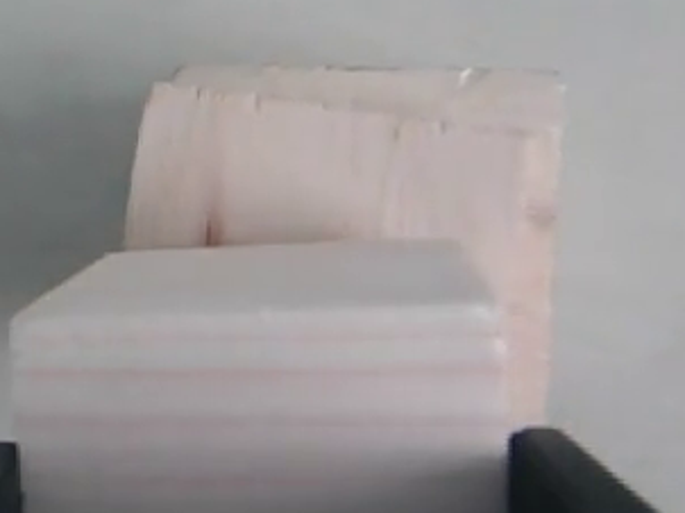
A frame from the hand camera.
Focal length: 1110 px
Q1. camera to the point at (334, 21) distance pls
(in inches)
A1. 11.9 inches

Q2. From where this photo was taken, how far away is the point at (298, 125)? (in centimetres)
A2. 17.1 centimetres

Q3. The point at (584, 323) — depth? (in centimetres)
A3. 30.3 centimetres

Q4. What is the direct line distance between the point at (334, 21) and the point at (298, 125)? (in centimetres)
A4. 13.8 centimetres

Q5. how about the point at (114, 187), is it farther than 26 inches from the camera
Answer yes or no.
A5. no

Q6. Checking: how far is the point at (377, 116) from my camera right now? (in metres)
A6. 0.170 metres

